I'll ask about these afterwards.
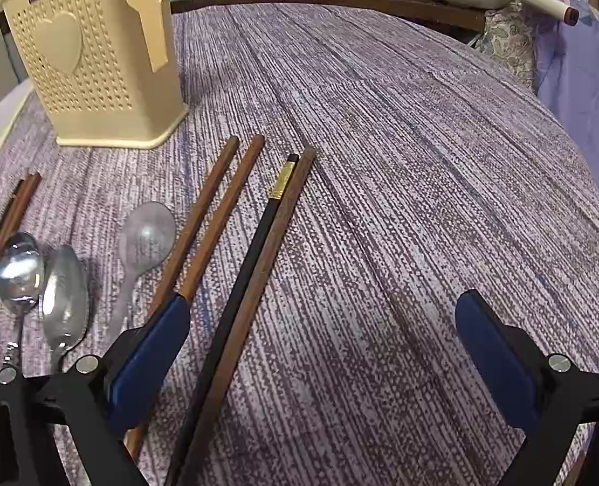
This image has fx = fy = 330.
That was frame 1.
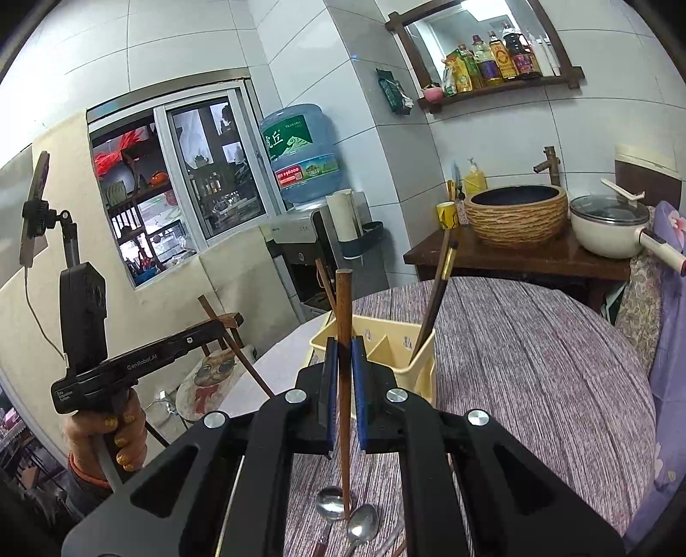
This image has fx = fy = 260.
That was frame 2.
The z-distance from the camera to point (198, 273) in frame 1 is 157 millimeters.
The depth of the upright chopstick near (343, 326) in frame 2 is 124 millimeters.
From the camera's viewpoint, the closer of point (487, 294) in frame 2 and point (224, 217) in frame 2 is point (487, 294) in frame 2.
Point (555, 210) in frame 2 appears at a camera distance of 560 millimeters.
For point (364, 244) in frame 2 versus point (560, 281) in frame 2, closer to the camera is point (560, 281) in frame 2.
